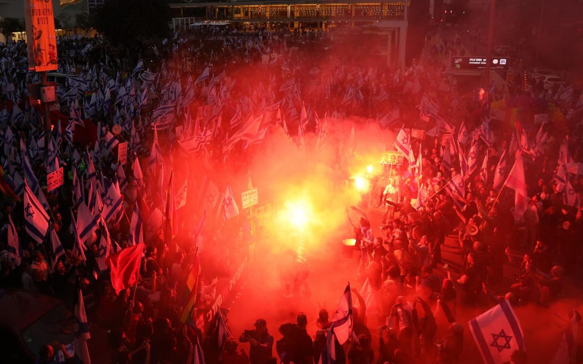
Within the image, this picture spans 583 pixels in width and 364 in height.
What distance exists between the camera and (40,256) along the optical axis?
24.8ft

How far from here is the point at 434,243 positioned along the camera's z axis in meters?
9.90

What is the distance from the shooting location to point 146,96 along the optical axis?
17.5 metres

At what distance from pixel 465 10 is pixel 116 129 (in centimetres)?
5210

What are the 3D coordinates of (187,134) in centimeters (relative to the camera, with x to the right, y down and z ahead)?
(-269, -122, 1345)

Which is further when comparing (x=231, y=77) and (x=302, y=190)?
(x=231, y=77)

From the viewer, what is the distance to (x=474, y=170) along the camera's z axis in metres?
12.8

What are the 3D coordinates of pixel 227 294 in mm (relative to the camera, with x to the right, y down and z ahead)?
(-1027, 1802, 8273)

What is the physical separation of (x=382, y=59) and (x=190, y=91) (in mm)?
32462

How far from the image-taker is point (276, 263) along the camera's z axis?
9727 mm

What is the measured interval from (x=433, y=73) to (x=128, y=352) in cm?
3151

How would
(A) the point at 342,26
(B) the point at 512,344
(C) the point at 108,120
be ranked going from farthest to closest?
(A) the point at 342,26
(C) the point at 108,120
(B) the point at 512,344

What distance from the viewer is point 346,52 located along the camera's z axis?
141 ft

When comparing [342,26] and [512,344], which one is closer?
[512,344]

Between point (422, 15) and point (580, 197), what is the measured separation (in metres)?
38.1

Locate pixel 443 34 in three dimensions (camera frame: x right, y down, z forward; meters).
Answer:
(12.92, -12.58, 44.03)

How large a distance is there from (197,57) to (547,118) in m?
23.1

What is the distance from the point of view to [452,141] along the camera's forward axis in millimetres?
13570

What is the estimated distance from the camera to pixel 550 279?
762 cm

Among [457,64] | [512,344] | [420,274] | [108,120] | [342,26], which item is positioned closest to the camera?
[512,344]

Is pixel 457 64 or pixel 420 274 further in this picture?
pixel 457 64

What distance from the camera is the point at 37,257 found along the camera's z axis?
7566 millimetres

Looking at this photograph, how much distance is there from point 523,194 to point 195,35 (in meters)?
39.0
